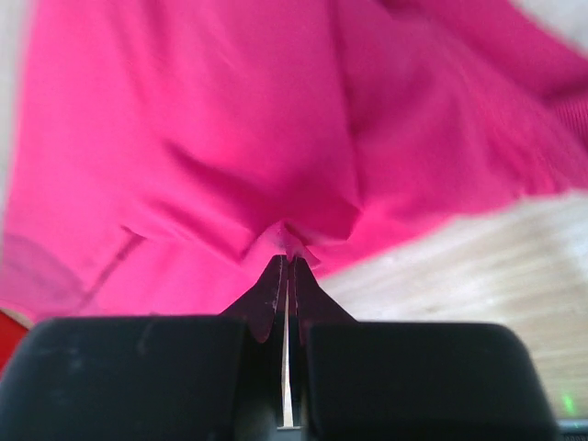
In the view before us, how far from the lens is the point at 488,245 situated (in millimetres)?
177

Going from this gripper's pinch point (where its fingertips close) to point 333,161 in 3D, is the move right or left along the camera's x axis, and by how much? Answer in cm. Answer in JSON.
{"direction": "right", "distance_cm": 2.1}

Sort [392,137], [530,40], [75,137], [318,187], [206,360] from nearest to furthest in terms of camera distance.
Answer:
1. [206,360]
2. [530,40]
3. [392,137]
4. [318,187]
5. [75,137]

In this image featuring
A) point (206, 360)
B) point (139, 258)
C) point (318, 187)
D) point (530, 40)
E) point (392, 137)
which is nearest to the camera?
point (206, 360)

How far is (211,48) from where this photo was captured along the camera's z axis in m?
0.155

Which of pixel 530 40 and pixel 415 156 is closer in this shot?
pixel 530 40

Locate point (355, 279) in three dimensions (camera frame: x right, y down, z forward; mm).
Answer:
(38, 38, 227)

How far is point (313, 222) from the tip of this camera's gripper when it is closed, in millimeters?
53

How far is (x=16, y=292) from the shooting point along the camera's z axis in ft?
1.548

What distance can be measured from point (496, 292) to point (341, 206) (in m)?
0.097

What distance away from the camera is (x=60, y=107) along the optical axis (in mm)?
214

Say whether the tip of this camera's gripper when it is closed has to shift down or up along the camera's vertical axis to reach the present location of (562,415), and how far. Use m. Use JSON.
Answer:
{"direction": "down", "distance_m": 0.113}

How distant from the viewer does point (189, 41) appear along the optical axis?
0.513 ft

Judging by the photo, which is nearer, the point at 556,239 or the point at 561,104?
the point at 561,104

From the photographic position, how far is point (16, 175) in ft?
0.938

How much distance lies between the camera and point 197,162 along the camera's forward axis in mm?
197

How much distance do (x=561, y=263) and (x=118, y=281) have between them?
33.6 centimetres

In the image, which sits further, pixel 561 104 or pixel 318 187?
pixel 318 187

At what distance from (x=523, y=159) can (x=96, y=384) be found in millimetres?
160

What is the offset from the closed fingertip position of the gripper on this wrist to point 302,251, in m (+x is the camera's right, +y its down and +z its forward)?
(0.007, 0.000, 0.056)

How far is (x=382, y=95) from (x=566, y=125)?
6.7cm

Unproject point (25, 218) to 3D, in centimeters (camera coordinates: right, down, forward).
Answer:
(-24.8, -0.2, 32.6)

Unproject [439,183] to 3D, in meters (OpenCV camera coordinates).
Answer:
(0.063, -0.016, 0.158)

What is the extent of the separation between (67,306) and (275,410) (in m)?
0.457

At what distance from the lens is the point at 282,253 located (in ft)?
0.677

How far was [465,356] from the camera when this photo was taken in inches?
1.29
